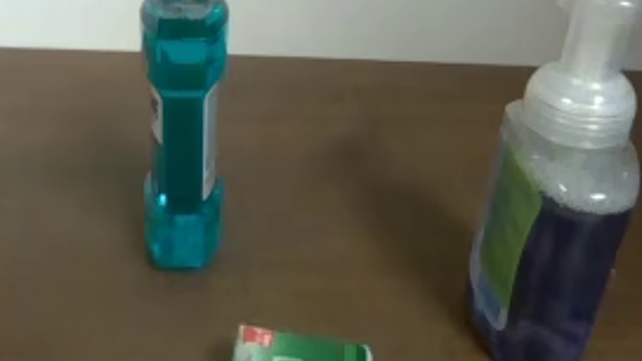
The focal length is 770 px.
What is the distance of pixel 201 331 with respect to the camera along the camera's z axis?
0.35 m

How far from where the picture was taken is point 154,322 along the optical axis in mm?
353

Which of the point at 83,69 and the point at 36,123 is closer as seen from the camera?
the point at 36,123

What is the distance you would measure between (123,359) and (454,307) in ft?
0.52

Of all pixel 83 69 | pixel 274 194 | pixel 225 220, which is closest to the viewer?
pixel 225 220

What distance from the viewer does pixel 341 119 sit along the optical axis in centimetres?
54.2

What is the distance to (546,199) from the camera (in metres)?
0.30

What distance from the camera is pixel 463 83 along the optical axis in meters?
0.61

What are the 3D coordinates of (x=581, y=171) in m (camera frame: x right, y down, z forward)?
(0.100, -0.004, 0.300)

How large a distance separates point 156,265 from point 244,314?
0.186 ft

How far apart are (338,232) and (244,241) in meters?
0.05

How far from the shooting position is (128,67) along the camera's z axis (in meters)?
0.59

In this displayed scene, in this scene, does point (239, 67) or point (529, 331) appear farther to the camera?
point (239, 67)

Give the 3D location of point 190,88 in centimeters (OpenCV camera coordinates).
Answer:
(-5.7, -4.0, 32.8)

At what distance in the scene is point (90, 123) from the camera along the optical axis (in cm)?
50.8

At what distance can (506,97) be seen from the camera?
23.53 inches

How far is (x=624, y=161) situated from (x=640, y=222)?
0.17 m

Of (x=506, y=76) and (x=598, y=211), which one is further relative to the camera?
(x=506, y=76)

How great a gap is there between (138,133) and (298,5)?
0.603 feet

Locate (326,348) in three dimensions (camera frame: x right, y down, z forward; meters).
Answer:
(0.002, 0.066, 0.308)

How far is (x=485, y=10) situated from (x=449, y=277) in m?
0.30

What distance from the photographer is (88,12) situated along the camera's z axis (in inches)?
23.40

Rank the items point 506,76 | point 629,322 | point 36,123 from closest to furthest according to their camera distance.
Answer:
point 629,322, point 36,123, point 506,76
